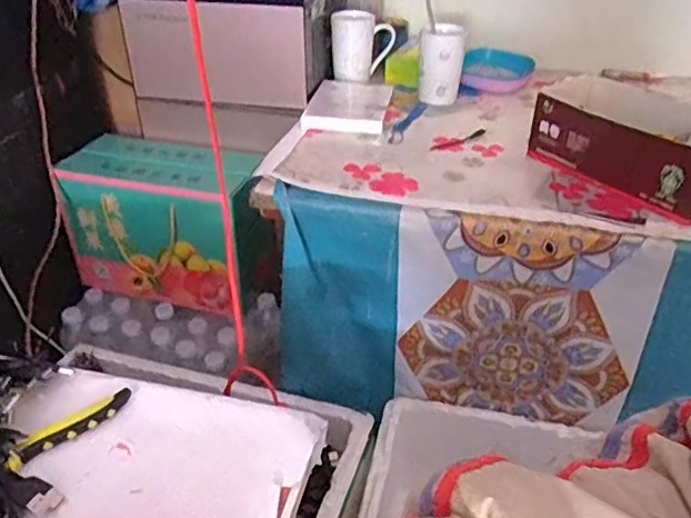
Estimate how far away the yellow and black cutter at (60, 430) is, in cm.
52.4
